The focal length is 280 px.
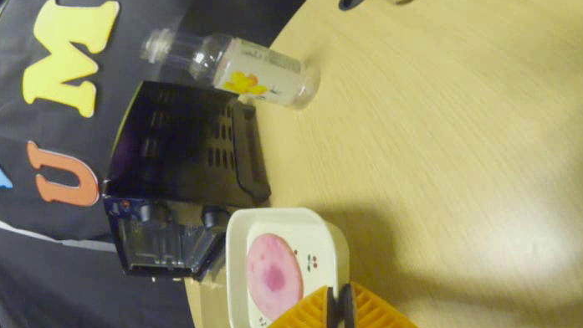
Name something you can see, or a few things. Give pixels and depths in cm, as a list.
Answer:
- wooden table (508, 152): 8.7 cm
- white plate (287, 232): 18.5 cm
- electric oven (178, 169): 23.6 cm

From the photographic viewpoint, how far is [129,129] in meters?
0.238

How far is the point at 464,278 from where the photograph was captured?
0.093 metres

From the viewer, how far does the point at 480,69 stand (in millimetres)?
104

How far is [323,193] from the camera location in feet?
0.634

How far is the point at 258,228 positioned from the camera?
221 millimetres

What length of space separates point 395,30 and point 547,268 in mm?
192

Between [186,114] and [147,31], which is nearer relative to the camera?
[186,114]

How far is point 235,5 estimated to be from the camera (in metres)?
0.389

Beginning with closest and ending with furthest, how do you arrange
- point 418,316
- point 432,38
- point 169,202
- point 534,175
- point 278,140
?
point 534,175 → point 418,316 → point 432,38 → point 169,202 → point 278,140

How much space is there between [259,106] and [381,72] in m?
0.206

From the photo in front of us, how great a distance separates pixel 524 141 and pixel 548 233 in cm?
4.6

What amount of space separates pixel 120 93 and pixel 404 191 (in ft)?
1.963

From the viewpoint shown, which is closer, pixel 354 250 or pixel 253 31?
pixel 354 250

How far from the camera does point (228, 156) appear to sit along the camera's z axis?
0.278 m

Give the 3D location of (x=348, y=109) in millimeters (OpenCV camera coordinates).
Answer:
(41, -46, 189)

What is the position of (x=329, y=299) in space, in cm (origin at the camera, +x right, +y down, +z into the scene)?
(1.6, 7.0, 10.7)

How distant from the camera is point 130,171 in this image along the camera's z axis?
8.22 inches
